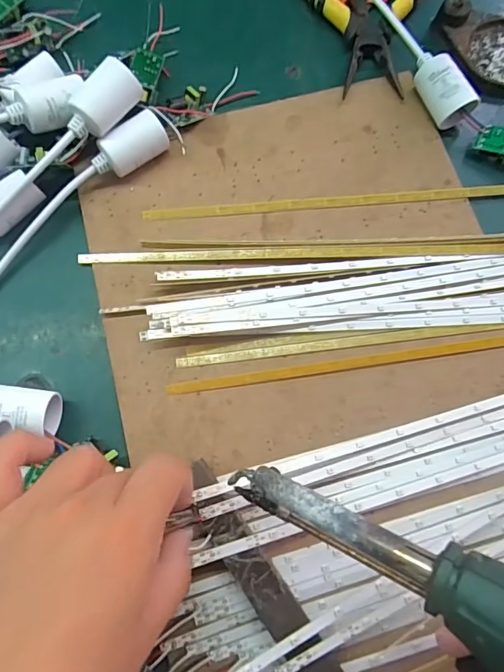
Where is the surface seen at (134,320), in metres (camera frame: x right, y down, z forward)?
(-0.076, -0.010, 0.297)

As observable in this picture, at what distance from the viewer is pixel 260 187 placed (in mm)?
325

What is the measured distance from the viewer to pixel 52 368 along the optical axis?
294 mm

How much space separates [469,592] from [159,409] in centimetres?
18.6

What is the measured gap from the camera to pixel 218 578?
25.8 cm

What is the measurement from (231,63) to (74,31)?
12.4 centimetres

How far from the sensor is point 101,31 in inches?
14.44

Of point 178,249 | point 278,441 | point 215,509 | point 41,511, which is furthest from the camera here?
point 178,249

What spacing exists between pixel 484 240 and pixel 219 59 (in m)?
0.24

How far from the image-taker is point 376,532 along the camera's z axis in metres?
0.19

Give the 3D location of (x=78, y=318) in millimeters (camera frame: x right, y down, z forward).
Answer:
(-114, -11, 302)

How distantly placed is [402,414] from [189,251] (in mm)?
173

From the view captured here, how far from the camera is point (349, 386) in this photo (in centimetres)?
29.0

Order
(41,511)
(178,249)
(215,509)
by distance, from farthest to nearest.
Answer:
(178,249)
(215,509)
(41,511)

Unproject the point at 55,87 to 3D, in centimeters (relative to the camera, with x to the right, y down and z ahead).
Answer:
(-12.7, -16.0, 29.7)

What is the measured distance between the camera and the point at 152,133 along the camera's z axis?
0.31 metres

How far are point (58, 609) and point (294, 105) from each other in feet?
1.10

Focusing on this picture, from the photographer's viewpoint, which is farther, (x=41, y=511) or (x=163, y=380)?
(x=163, y=380)

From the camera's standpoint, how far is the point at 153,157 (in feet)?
1.05

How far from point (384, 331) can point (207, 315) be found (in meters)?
0.11

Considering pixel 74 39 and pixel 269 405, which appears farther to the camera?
pixel 74 39

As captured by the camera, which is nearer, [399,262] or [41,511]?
[41,511]

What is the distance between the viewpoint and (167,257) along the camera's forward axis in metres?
0.31
